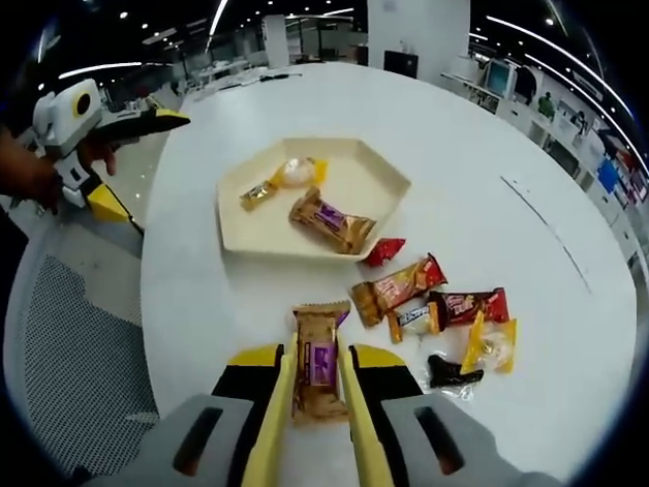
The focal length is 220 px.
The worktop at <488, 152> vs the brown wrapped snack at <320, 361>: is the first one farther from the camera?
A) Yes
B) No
A
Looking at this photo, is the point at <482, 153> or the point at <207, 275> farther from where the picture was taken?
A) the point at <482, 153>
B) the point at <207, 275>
A
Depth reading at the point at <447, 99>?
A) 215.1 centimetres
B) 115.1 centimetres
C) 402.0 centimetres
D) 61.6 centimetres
D
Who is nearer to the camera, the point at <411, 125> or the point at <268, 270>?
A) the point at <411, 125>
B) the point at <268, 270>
B
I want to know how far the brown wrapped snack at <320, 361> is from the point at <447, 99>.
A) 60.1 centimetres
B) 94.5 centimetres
B
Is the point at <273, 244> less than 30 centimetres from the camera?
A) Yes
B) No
A
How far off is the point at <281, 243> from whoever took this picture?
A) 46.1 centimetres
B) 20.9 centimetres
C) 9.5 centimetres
B
